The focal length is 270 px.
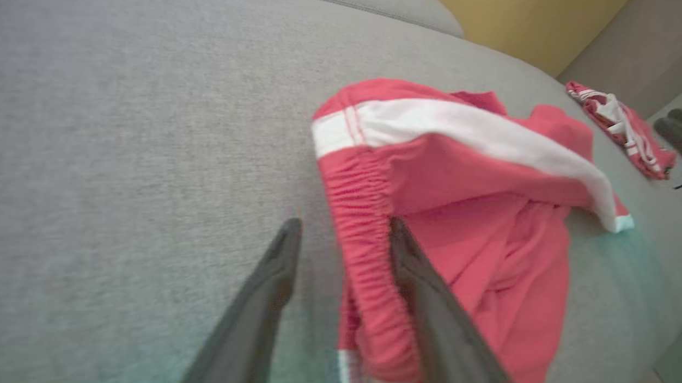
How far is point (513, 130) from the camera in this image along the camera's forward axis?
103 millimetres

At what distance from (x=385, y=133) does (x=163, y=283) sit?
93mm

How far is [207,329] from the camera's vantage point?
0.087 m

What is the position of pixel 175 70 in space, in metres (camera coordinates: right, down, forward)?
(-0.090, -0.066, 0.146)

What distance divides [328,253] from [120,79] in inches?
5.26

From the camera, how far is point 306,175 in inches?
5.27

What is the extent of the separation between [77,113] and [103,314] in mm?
89

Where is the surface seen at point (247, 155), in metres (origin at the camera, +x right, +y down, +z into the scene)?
(-0.045, -0.017, 0.129)

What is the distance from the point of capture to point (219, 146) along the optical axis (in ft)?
0.417

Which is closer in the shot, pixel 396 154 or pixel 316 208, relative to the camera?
pixel 396 154

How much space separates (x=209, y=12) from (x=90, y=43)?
0.086 meters

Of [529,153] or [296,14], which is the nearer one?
[529,153]

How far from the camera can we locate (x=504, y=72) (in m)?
0.359

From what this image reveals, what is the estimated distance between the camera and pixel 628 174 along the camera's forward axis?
0.311 meters

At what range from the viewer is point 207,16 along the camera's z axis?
0.631 ft

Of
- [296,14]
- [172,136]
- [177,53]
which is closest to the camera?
[172,136]

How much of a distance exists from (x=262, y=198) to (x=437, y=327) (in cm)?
8.6

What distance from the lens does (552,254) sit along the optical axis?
0.483ft

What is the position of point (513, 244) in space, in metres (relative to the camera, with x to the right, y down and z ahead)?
(0.091, 0.028, 0.136)

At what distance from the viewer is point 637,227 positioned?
0.798 ft

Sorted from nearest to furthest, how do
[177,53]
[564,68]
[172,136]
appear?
[172,136], [177,53], [564,68]

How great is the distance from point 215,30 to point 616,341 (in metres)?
0.337

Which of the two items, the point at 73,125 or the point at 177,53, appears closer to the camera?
the point at 73,125
